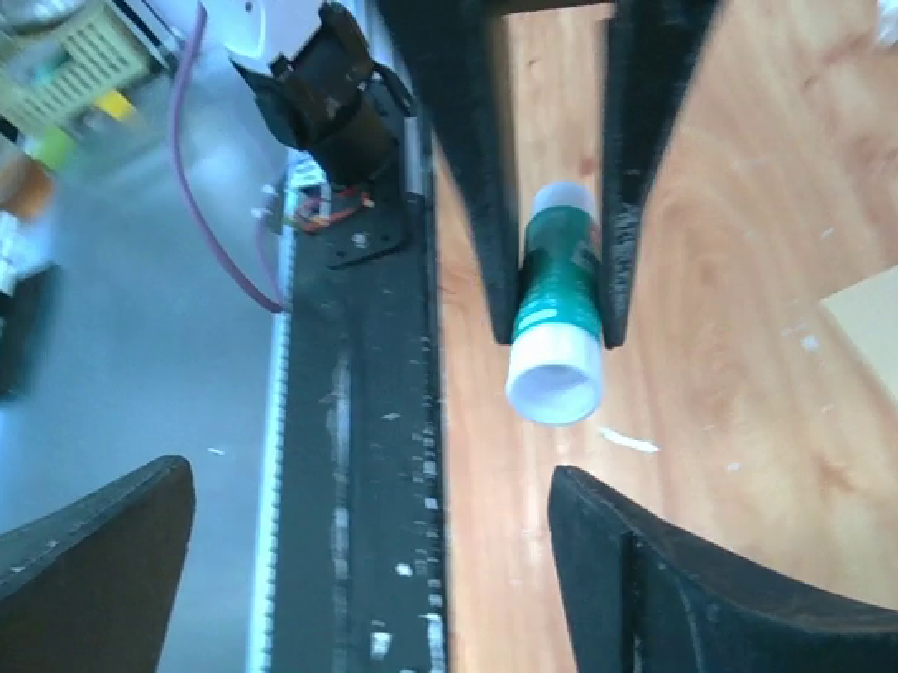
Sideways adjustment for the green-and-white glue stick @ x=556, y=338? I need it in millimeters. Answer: 39 mm to the right
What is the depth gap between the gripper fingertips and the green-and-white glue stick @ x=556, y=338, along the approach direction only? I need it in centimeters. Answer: 2.0 cm
